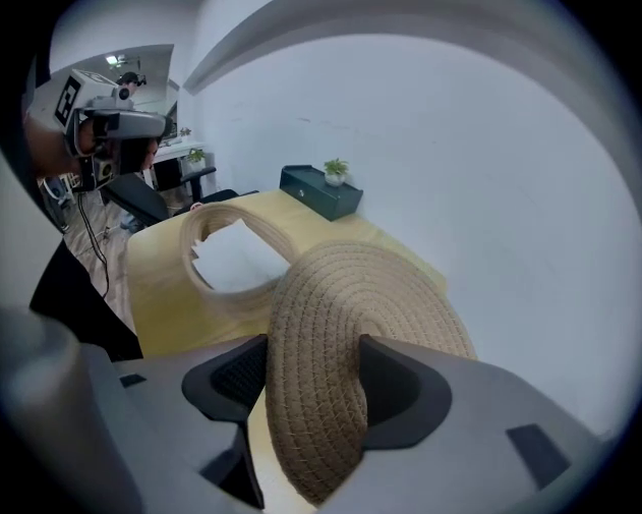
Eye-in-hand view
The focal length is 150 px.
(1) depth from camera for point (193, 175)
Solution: Roughly 0.726 m.
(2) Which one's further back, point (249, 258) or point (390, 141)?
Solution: Point (390, 141).
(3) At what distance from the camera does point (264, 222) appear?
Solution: Roughly 0.240 m.
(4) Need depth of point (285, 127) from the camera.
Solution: Roughly 0.530 m.
